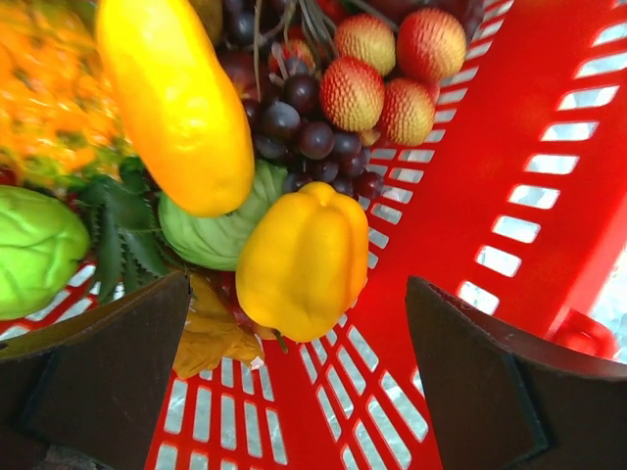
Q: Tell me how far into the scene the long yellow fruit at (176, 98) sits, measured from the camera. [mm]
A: Approx. 170 millimeters
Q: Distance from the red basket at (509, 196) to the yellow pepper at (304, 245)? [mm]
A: Approx. 101 millimeters
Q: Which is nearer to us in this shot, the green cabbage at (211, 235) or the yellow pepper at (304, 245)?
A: The yellow pepper
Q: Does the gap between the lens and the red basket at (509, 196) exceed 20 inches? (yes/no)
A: No
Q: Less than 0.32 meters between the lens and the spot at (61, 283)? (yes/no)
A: Yes
